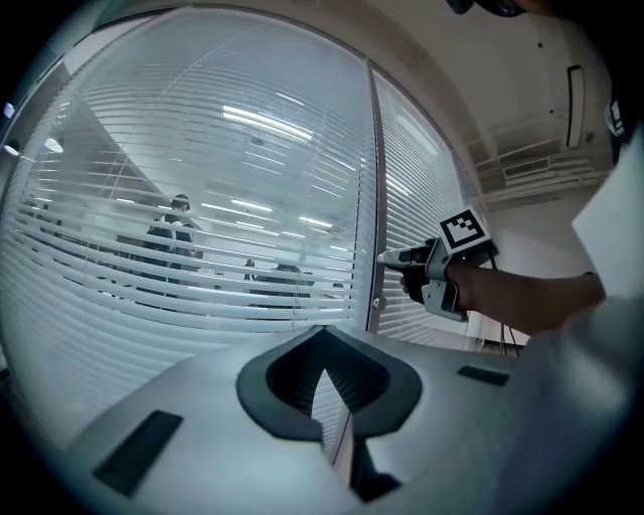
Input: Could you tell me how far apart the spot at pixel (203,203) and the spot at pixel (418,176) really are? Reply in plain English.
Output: Around 0.656 meters, point to point.
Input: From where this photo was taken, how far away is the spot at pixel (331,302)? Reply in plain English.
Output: 0.278 meters from the camera.
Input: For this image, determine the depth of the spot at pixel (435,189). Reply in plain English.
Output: I'd estimate 0.560 meters.
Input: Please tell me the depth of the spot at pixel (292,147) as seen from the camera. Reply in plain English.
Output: Somewhere near 0.255 meters.
